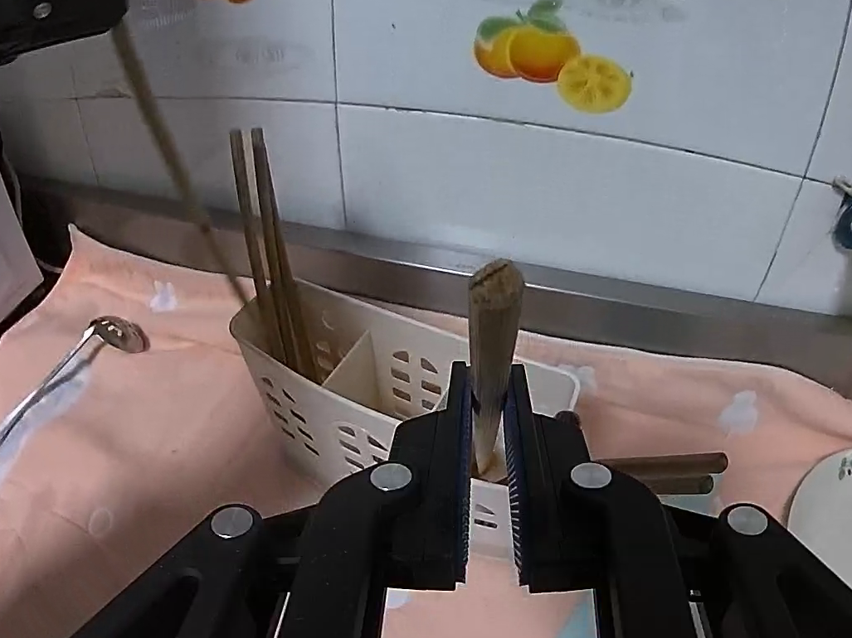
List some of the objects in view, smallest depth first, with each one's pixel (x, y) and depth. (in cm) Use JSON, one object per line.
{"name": "wooden chopstick", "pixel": [267, 323], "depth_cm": 29.4}
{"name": "wooden chopstick", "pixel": [292, 321], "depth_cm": 30.8}

